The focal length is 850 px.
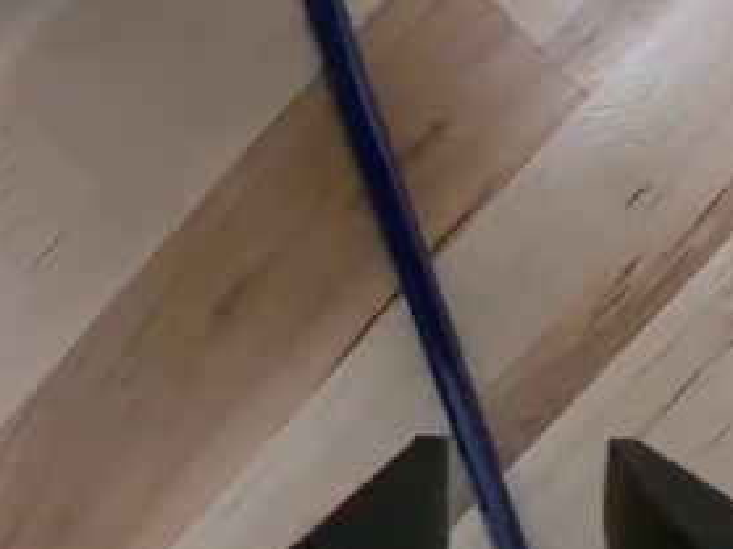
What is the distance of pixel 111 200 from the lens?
179 millimetres

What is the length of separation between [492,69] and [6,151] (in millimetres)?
98

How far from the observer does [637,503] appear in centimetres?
8.6

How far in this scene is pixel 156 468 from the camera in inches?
7.33

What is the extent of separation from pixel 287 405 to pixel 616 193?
8.3 centimetres

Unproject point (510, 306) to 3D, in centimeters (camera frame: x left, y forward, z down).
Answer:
(-3.1, 18.1, 0.7)

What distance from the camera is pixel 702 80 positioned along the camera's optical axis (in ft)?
0.57

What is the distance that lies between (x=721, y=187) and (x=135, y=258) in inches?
4.87

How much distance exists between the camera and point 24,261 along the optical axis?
181 mm

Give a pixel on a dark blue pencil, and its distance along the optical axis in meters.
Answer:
(405, 274), 0.179 meters

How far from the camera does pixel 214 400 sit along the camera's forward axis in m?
0.18

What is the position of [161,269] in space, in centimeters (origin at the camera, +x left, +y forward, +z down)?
(4.1, 18.1, -0.1)

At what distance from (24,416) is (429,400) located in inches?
3.34

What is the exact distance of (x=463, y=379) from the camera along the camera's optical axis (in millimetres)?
182

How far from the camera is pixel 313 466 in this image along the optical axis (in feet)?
0.61
